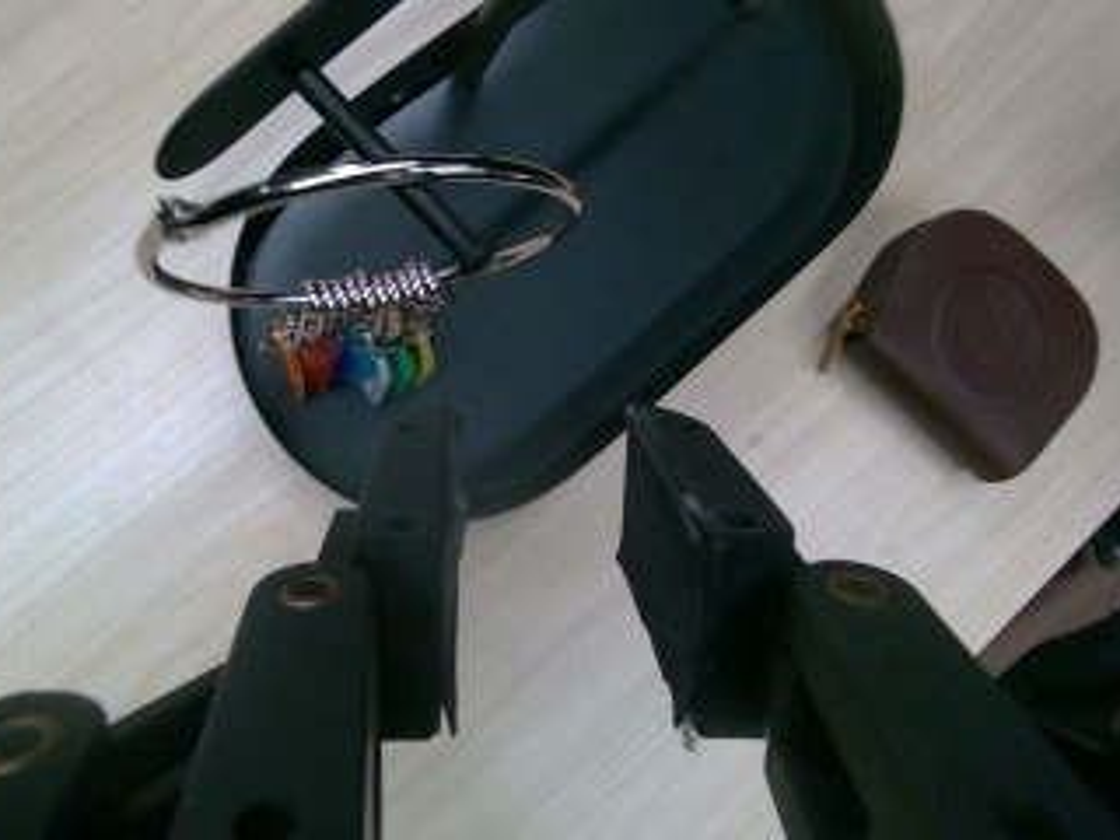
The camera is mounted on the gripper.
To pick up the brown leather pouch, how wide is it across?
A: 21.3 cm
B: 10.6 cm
B
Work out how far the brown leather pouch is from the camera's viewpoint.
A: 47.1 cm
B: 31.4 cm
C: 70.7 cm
B
